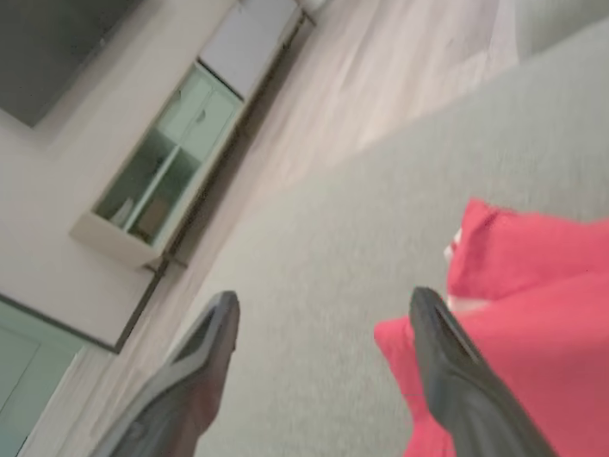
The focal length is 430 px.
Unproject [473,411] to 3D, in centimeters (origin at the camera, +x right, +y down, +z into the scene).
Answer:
(2.9, 3.2, 7.0)

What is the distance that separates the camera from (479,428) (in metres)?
0.067

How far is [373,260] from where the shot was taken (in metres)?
0.295

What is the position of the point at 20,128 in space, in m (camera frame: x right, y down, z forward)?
(-1.327, -0.462, 2.049)

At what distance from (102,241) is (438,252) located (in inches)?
80.14

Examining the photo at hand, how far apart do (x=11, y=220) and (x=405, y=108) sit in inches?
69.98

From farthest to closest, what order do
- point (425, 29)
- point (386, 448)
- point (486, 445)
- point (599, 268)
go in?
point (425, 29)
point (386, 448)
point (599, 268)
point (486, 445)

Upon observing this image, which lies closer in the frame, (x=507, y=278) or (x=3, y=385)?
(x=507, y=278)

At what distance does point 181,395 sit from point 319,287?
0.259 m

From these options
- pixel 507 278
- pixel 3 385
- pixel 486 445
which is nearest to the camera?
pixel 486 445

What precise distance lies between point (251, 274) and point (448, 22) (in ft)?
4.148

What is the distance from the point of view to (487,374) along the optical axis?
0.250 feet

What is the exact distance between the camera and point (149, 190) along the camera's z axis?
2.050 m

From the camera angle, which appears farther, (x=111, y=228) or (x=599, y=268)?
(x=111, y=228)

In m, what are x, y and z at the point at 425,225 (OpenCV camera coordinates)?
(0.079, -0.002, 0.275)

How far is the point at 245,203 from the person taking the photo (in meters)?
1.936

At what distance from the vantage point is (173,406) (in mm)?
72

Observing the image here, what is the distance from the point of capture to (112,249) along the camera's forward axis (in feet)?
6.710

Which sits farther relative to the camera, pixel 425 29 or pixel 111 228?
pixel 111 228

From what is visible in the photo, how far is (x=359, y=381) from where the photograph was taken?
0.239m

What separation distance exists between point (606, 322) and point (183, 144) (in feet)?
7.208

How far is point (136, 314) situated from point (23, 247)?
58.4 centimetres

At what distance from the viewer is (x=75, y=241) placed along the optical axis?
81.49 inches
